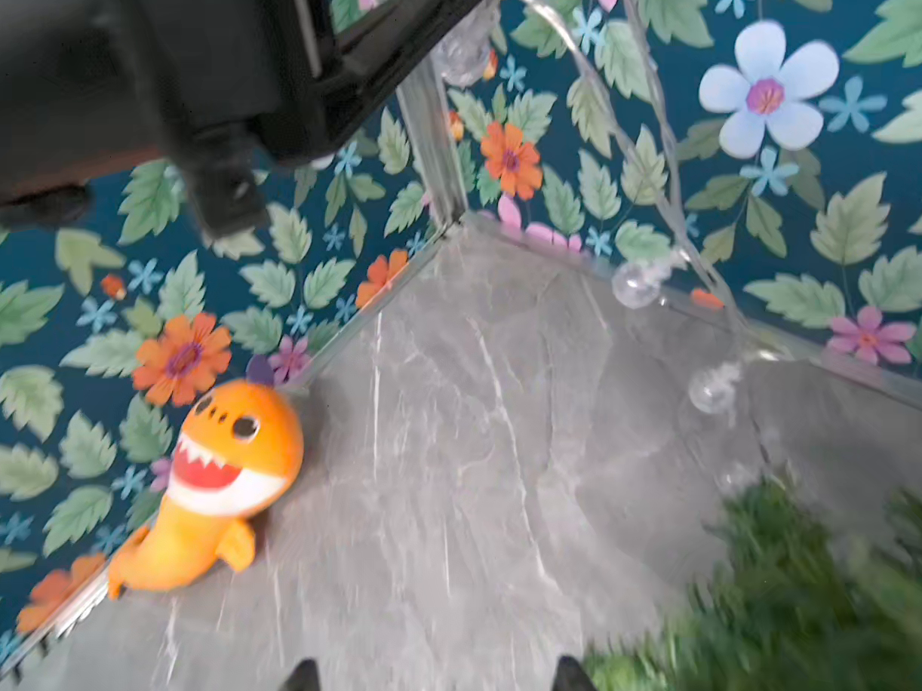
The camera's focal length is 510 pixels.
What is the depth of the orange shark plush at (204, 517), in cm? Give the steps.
Actual size ≈ 19.4 cm
Edges: (167, 590), (272, 389)
Size in the image = √((272 − 167)² + (590 − 389)²) = 227 px
Distance from the camera = focal length × actual size / size in the image = 510 × 19.4 / 227 = 43.6 cm
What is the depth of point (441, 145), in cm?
62.1
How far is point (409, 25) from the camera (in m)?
0.118
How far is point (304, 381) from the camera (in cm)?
59.4
